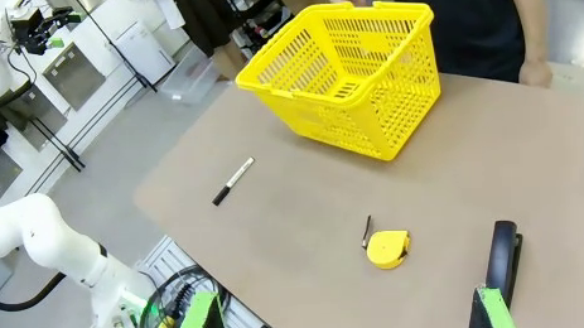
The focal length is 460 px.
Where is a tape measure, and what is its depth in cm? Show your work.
Pixel: (389, 246)
Opposite edges: (366, 250), (409, 250)
Size in the image = 409 - 366 = 43 px
Physical size ~ 6.5 cm
Distance from the camera = focal length * physical size / size in the image = 460 * 6.5 / 43 = 69.5 cm
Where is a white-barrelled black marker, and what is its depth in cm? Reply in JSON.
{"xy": [235, 178], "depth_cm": 99.7}
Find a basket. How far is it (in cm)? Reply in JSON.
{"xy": [347, 73], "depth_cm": 103.8}
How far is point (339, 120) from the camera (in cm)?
76.4
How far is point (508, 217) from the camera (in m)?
0.635
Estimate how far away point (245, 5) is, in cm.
315.8
